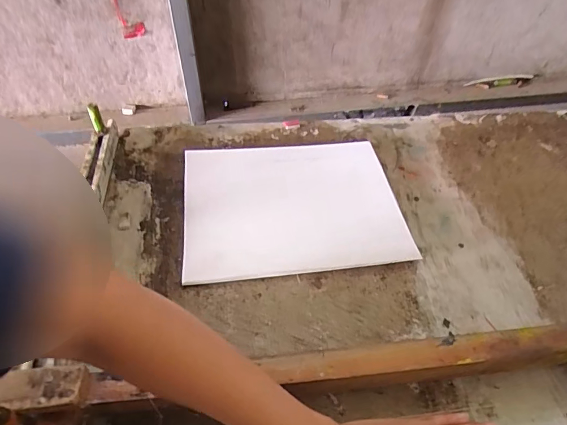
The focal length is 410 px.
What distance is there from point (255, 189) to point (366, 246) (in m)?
0.164

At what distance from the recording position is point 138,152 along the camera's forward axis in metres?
0.616

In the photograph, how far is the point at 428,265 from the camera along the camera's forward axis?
49.3 centimetres

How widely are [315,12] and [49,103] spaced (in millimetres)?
657

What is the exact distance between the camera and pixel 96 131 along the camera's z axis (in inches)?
22.96

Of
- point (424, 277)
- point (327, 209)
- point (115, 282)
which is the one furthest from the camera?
point (327, 209)

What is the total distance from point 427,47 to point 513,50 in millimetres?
248

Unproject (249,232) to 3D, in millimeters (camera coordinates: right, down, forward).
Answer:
(-42, 24, 503)

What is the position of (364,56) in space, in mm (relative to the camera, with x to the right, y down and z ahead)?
(197, -381, 1004)

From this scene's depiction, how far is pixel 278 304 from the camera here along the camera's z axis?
1.502 feet

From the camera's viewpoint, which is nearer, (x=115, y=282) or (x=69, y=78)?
(x=115, y=282)

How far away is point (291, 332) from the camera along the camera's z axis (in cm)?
43.5

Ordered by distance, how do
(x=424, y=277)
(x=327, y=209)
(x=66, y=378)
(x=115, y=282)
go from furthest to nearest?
(x=327, y=209) → (x=424, y=277) → (x=66, y=378) → (x=115, y=282)

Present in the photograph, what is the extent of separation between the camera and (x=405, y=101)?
3.410 ft

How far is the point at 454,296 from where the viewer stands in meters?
0.465

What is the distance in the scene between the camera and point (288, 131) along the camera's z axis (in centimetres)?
65.5

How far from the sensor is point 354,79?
104.2 cm

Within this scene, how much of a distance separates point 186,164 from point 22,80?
62.4cm

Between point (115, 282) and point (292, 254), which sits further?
point (292, 254)

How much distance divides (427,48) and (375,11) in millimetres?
172

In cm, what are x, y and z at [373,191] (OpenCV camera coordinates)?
(12.0, -2.7, 54.5)

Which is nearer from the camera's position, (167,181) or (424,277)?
(424,277)

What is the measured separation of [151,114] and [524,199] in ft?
2.750
